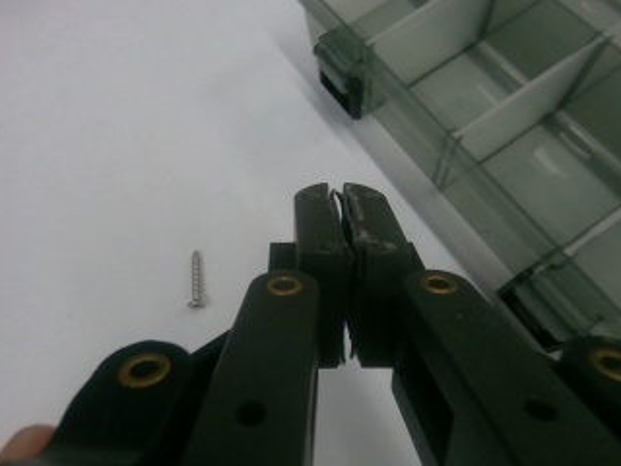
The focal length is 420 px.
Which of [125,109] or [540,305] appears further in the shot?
[125,109]

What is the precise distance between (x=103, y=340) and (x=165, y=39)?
0.157 metres

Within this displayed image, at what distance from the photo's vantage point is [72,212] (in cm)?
19.6

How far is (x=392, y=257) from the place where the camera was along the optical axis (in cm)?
8.1

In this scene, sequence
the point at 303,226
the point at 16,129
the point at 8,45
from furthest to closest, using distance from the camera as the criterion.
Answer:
the point at 8,45, the point at 16,129, the point at 303,226

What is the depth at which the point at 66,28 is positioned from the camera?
0.776 feet

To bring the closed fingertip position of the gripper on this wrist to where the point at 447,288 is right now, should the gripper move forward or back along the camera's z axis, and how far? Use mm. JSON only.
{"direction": "back", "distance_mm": 37}

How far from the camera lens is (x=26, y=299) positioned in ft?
0.608

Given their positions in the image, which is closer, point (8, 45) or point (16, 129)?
point (16, 129)

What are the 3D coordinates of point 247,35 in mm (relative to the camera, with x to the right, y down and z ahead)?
(-33, -102, 217)

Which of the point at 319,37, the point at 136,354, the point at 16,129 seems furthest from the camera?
the point at 16,129

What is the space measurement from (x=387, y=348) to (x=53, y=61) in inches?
9.64

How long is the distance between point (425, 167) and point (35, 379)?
183 mm

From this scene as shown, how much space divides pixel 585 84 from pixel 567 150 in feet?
0.085

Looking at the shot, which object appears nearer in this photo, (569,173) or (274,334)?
(274,334)

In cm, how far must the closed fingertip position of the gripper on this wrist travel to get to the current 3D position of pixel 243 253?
7.5

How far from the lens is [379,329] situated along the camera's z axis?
8.2 cm

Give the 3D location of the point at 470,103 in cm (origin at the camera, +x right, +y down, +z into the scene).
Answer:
(7.0, -5.7, 18.6)

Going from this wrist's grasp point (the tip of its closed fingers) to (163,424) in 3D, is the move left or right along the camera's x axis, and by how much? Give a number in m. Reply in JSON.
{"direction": "left", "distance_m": 0.026}

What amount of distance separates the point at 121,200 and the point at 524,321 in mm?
175

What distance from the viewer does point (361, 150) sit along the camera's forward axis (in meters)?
0.186

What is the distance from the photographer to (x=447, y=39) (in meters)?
0.179

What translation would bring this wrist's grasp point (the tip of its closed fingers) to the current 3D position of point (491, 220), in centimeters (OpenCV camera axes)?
(5.4, -1.1, 3.1)

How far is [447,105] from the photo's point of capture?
18.7 cm

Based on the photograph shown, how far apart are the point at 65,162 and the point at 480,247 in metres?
0.196

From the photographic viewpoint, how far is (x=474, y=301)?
0.070 metres

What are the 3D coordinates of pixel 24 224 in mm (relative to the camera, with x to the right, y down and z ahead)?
(-136, -4, 198)
